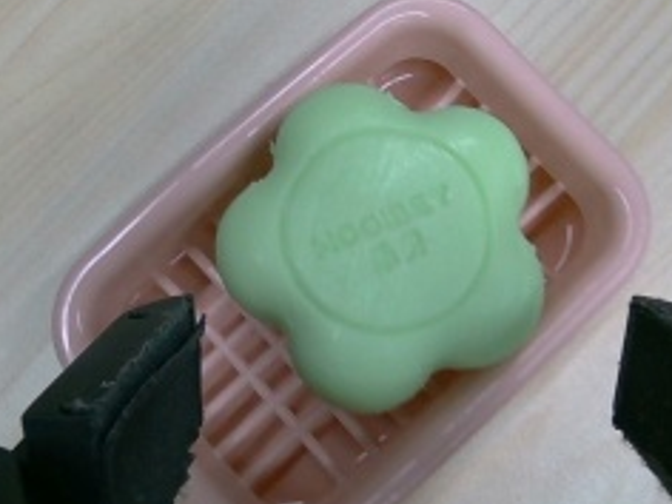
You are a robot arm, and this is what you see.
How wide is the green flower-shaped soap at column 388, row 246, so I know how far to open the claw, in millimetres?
approximately 61 millimetres
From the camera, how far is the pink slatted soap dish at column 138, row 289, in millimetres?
approximately 143 millimetres
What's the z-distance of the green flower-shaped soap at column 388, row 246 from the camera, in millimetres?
approximately 114 millimetres
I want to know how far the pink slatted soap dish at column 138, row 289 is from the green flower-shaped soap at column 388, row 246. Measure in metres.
approximately 0.064 metres
